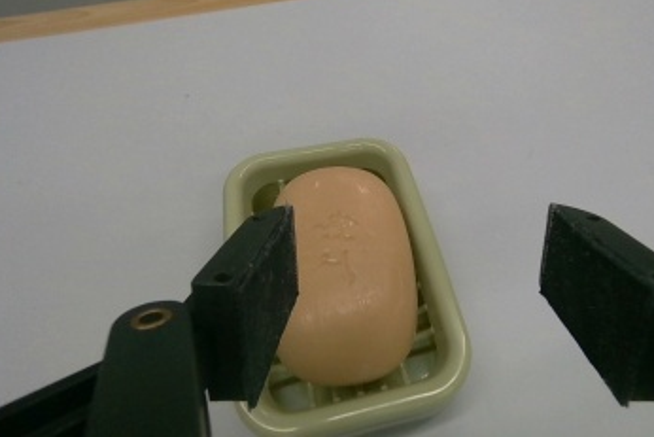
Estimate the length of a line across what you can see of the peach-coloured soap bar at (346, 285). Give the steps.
Real span: about 8.5 cm
Edges: (345, 167), (348, 382)
Span in the image = sqrt((348 - 345)^2 + (382 - 167)^2) = 215 px
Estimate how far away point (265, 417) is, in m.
0.13
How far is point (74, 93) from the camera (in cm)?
25.6
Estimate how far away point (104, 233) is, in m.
0.20
